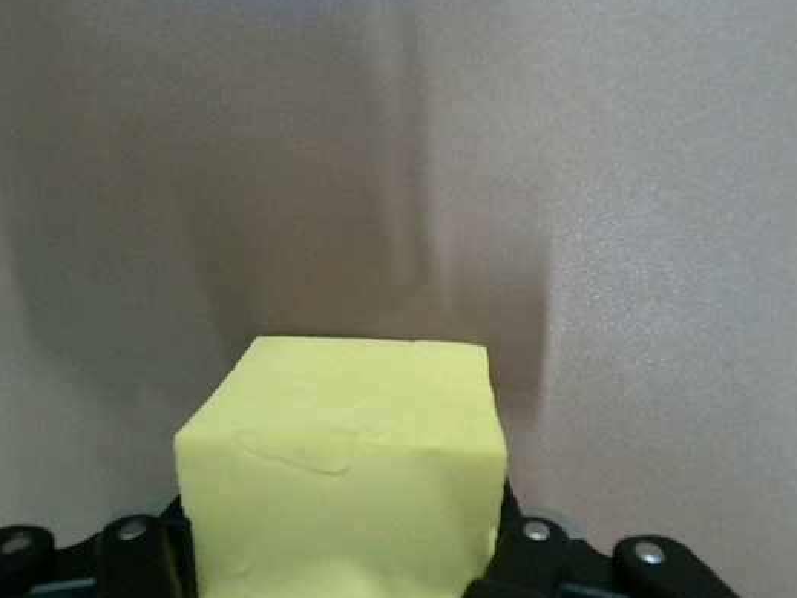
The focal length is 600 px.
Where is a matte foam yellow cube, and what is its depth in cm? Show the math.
Location: (341, 468)
Edge pixels: (180, 483), (503, 483)
Span in the image = 503 − 180 = 323 px
Actual span ≈ 6.0 cm
Depth = focal length × actual span / span in the image = 600 × 6.0 / 323 = 11.1 cm
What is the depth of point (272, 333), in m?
0.167
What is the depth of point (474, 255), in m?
0.156
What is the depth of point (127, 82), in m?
0.154
